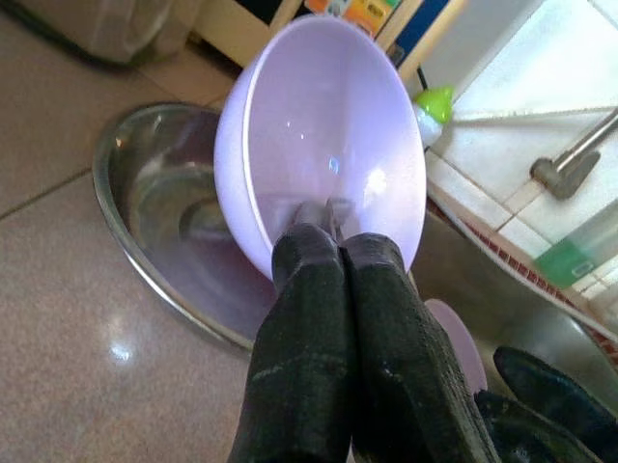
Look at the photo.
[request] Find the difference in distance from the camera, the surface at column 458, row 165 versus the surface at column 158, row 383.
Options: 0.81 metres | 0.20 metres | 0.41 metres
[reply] 0.41 metres
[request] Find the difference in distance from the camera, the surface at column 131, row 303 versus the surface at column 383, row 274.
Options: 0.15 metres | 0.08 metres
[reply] 0.08 metres
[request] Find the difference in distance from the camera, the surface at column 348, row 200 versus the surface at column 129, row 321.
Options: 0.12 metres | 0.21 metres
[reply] 0.12 metres
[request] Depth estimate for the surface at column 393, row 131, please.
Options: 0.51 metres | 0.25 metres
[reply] 0.25 metres
